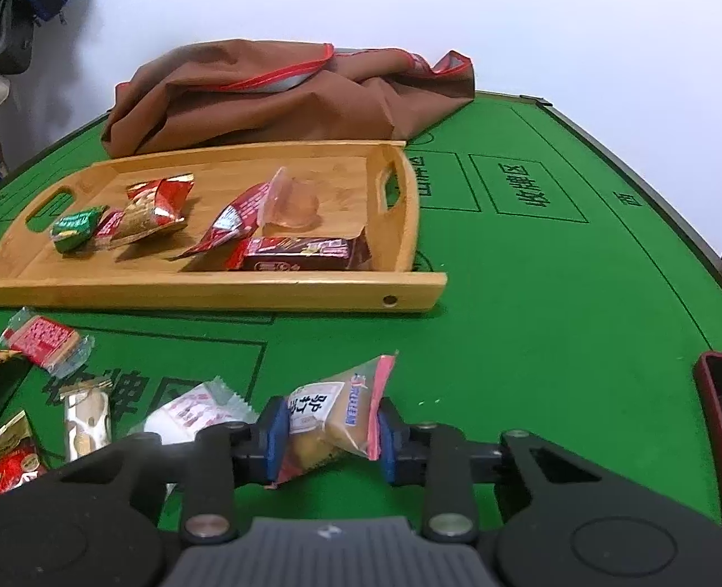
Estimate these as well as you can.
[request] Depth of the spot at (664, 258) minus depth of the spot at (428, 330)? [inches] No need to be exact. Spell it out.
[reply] three inches
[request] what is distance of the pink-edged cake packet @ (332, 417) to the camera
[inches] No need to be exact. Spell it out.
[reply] five inches
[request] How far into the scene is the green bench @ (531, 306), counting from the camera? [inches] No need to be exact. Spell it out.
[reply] ten inches
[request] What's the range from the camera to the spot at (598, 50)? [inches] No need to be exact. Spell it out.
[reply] twenty-eight inches
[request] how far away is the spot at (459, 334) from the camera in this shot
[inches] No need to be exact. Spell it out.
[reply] nine inches
